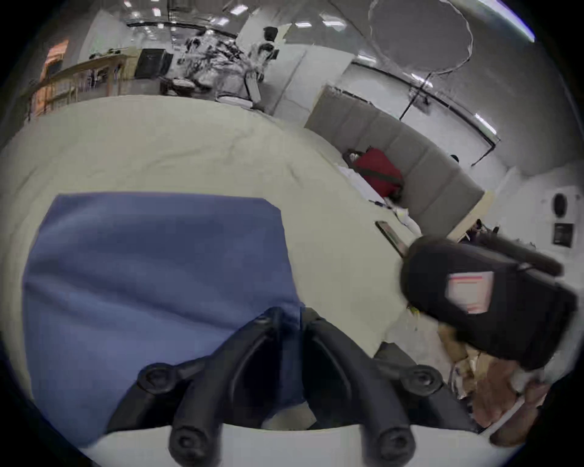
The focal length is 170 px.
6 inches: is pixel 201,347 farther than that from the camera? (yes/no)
No.
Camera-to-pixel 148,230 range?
Roughly 4.6 inches.
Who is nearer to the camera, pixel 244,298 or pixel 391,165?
Pixel 244,298.
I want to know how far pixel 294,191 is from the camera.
Roughly 13.0 inches.
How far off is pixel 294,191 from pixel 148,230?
Roughly 10.3 inches.
